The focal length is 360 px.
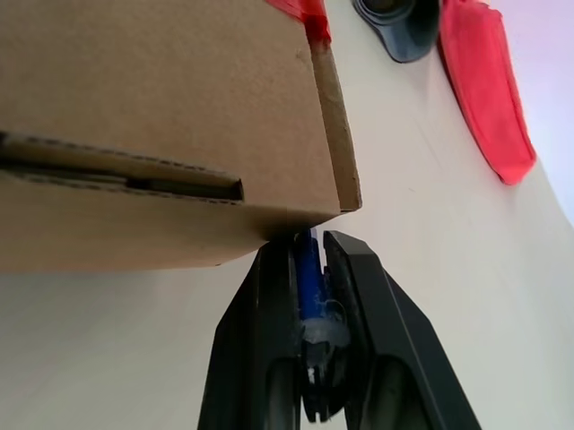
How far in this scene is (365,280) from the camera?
68mm

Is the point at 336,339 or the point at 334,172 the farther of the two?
the point at 334,172

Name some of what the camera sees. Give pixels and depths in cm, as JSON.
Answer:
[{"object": "blue cutter", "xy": [308, 278], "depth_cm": 7.2}]

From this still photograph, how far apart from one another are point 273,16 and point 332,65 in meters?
0.02

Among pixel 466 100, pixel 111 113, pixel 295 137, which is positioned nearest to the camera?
pixel 111 113

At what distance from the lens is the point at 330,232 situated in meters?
0.09

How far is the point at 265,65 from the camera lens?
8.7 centimetres

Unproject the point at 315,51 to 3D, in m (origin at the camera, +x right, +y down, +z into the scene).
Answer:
(0.010, -0.050, 0.109)

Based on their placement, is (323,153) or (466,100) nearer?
(323,153)

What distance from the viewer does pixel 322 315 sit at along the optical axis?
6.6cm

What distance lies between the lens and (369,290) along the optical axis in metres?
0.07

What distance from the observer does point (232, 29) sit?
8.2 centimetres

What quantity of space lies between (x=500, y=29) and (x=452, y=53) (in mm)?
46

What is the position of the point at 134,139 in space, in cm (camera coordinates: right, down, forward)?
(-2.4, -1.2, 5.6)

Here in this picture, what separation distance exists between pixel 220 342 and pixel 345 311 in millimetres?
23

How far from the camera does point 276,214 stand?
7.6 centimetres

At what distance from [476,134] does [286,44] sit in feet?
1.21

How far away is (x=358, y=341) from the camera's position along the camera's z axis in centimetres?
5.9
